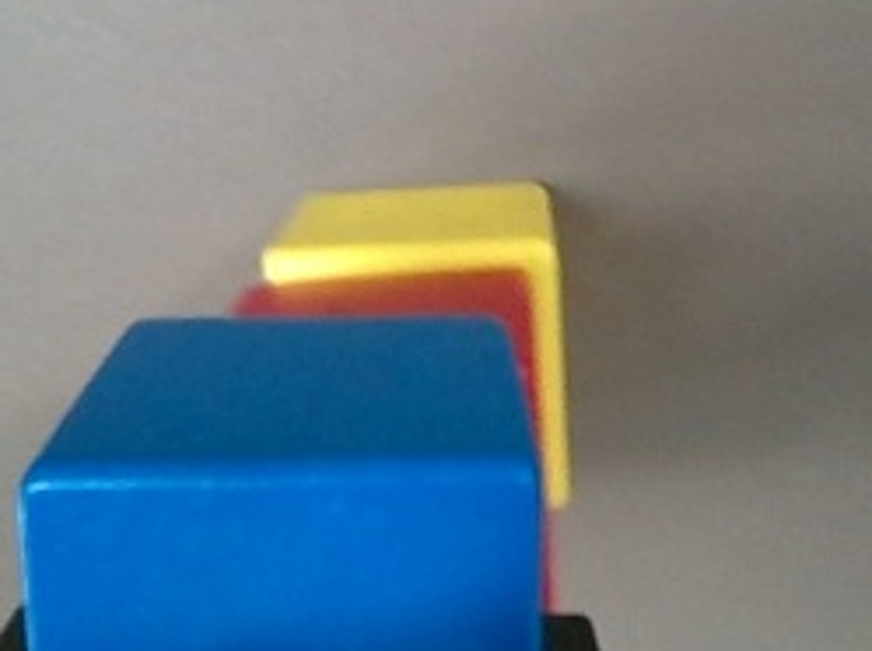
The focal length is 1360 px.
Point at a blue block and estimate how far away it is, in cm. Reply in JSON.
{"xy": [281, 614], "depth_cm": 13.1}
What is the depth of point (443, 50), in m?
0.27
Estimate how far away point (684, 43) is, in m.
0.27
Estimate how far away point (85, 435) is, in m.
0.14
